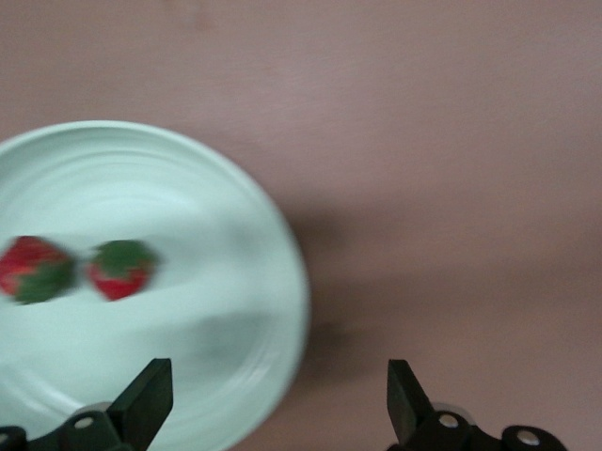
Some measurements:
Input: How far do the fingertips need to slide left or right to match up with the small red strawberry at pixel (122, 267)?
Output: Left 0.083 meters.
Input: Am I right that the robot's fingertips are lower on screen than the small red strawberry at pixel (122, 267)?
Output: Yes.
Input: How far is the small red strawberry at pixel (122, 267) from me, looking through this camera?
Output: Around 0.186 meters.
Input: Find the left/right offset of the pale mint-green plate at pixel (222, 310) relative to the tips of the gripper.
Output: Left 0.038 meters.
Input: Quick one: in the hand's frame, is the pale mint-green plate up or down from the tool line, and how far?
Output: Up 0.009 meters.
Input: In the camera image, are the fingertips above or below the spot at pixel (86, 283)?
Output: Below.
